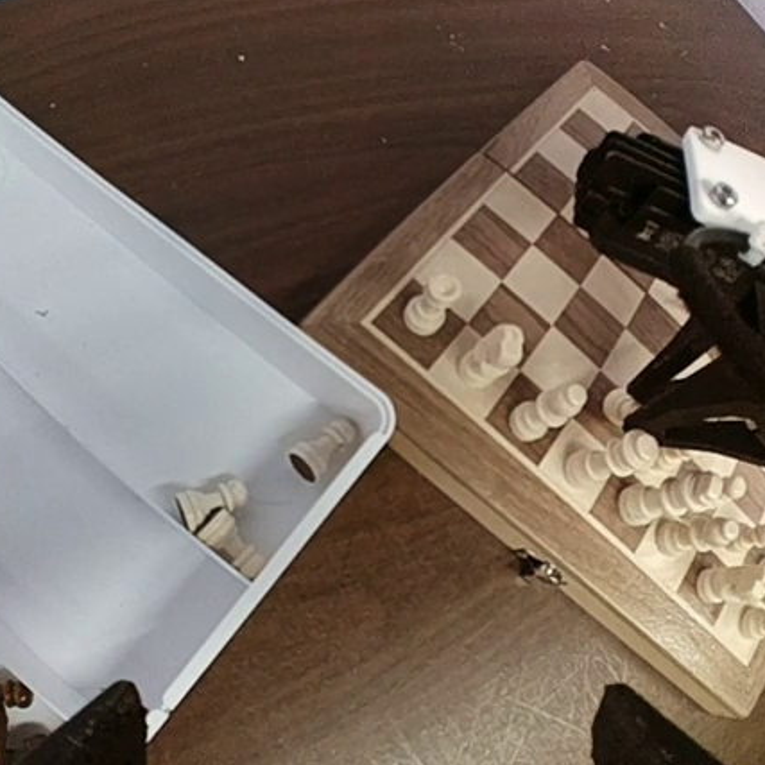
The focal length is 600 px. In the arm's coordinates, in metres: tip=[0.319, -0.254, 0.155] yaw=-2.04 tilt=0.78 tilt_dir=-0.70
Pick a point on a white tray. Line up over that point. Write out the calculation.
White tray: pixel (13, 361)
Spot straight below the gripper: (294, 657)
Gap right in the image ≈ -0.128 m
Gap up in the image ≈ 0.113 m
Image right, in the arm's axes = (cos(yaw), sin(yaw)) = (cos(-2.04), sin(-2.04)) = (-0.452, -0.892)
Image up, in the arm's axes = (-sin(yaw), cos(yaw)) = (0.892, -0.452)
Move = gap right × image right + gap up × image up = -0.128 × (-0.452, -0.892) + 0.113 × (0.892, -0.452) = (0.159, 0.063) m
Target = tip + move = (0.319, -0.254) + (0.159, 0.063) = (0.478, -0.191) m
Distance to move = √(0.159² + 0.063²) = 0.171 m
Lined up already (within 0.02 m)? 0.171 ≥ 0.02, so no
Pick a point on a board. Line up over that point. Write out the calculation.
Board: pixel (498, 230)
Spot straight below the gripper: (294, 657)
Gap right in the image ≈ 0.087 m
Gap up in the image ≈ 0.190 m
Image right, in the arm's axes = (cos(yaw), sin(yaw)) = (cos(-2.04), sin(-2.04)) = (-0.452, -0.892)
Image up, in the arm's axes = (-sin(yaw), cos(yaw)) = (0.892, -0.452)
Move = gap right × image right + gap up × image up = 0.087 × (-0.452, -0.892) + 0.190 × (0.892, -0.452) = (0.130, -0.163) m
Target = tip + move = (0.319, -0.254) + (0.130, -0.163) = (0.449, -0.417) m
Distance to move = √(0.130² + (-0.163)²) = 0.208 m
Lined up already (within 0.02 m)? 0.208 ≥ 0.02, so no
